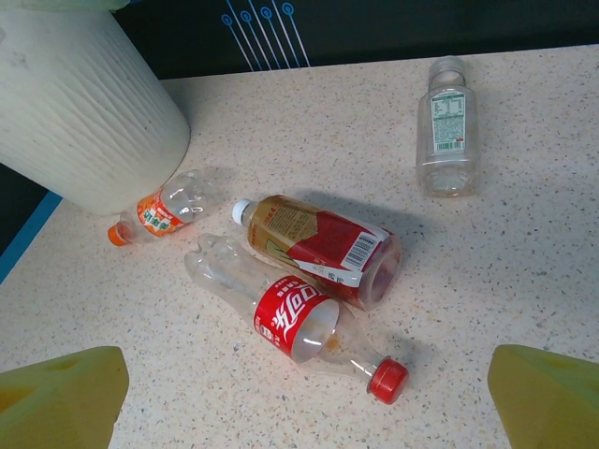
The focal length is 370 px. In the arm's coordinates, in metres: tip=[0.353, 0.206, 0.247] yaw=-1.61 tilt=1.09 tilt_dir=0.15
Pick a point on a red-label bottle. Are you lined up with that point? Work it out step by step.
Red-label bottle: pixel (296, 322)
Going straight down, the gripper lands at: (413, 438)
Error right in the picture ≈ -0.070 m
Error up in the picture ≈ 0.078 m
Picture right, in the arm's axes = (cos(yaw), sin(yaw)) = (cos(-1.61), sin(-1.61)) = (-0.039, -0.999)
Picture up, in the arm's axes = (-sin(yaw), cos(yaw)) = (0.999, -0.039)
Move = error right × picture right + error up × picture up = -0.070 × (-0.039, -0.999) + 0.078 × (0.999, -0.039) = (0.081, 0.067) m
New position = tip + move = (0.353, 0.206) + (0.081, 0.067) = (0.434, 0.273) m
Distance to move = √(0.081² + 0.067²) = 0.105 m
Lined up (within 0.02 m)? 0.105 ≥ 0.02, so no
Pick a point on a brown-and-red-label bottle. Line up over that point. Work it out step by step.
Brown-and-red-label bottle: pixel (318, 249)
Going straight down, the gripper lands at: (413, 438)
Error right in the picture ≈ -0.047 m
Error up in the picture ≈ 0.137 m
Picture right, in the arm's axes = (cos(yaw), sin(yaw)) = (cos(-1.61), sin(-1.61)) = (-0.039, -0.999)
Picture up, in the arm's axes = (-sin(yaw), cos(yaw)) = (0.999, -0.039)
Move = error right × picture right + error up × picture up = -0.047 × (-0.039, -0.999) + 0.137 × (0.999, -0.039) = (0.139, 0.042) m
New position = tip + move = (0.353, 0.206) + (0.139, 0.042) = (0.492, 0.248) m
Distance to move = √(0.139² + 0.042²) = 0.145 m
Already lined up (within 0.02 m)? 0.145 ≥ 0.02, so no
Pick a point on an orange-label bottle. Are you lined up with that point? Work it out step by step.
Orange-label bottle: pixel (161, 213)
Going straight down, the gripper lands at: (413, 438)
Error right in the picture ≈ -0.248 m
Error up in the picture ≈ 0.240 m
Picture right, in the arm's axes = (cos(yaw), sin(yaw)) = (cos(-1.61), sin(-1.61)) = (-0.039, -0.999)
Picture up, in the arm's axes = (-sin(yaw), cos(yaw)) = (0.999, -0.039)
Move = error right × picture right + error up × picture up = -0.248 × (-0.039, -0.999) + 0.240 × (0.999, -0.039) = (0.249, 0.238) m
New position = tip + move = (0.353, 0.206) + (0.249, 0.238) = (0.602, 0.444) m
Distance to move = √(0.249² + 0.238²) = 0.344 m
Lined up (within 0.02 m)? 0.344 ≥ 0.02, so no
